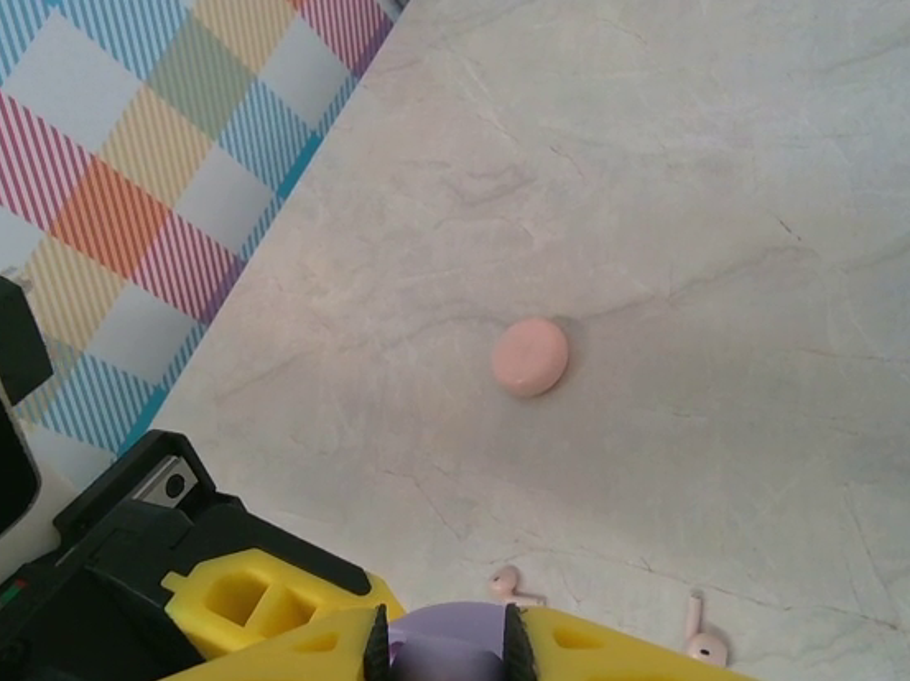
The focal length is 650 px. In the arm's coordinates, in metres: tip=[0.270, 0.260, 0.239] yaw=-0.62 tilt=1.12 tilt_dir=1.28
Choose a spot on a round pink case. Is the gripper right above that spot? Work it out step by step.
Round pink case: pixel (530, 356)
Going straight down, the gripper lands at: (445, 640)
Offset right in the image ≈ -0.075 m (measured parallel to the ground, though from here the point appears right of the landing spot)
Offset up in the image ≈ 0.205 m
Image right, in the arm's axes = (cos(yaw), sin(yaw)) = (cos(-0.62), sin(-0.62)) = (0.814, -0.581)
Image up, in the arm's axes = (-sin(yaw), cos(yaw)) = (0.581, 0.814)
Move = offset right * image right + offset up * image up = -0.075 * (0.814, -0.581) + 0.205 * (0.581, 0.814) = (0.058, 0.210) m
Target = tip + move = (0.270, 0.260) + (0.058, 0.210) = (0.328, 0.470) m
Distance to move = sqrt(0.058^2 + 0.210^2) = 0.218 m
Lined up (within 0.02 m)? 0.218 >= 0.02, so no
